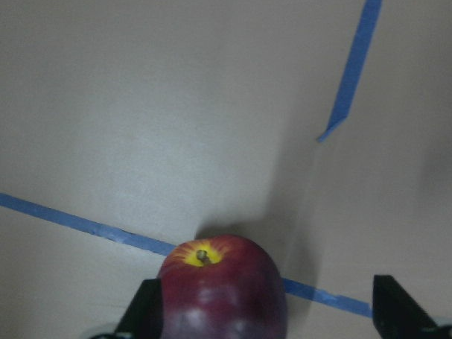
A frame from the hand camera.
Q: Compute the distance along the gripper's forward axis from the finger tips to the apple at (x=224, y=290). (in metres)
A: 0.012m
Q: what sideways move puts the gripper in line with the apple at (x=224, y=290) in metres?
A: 0.019m left
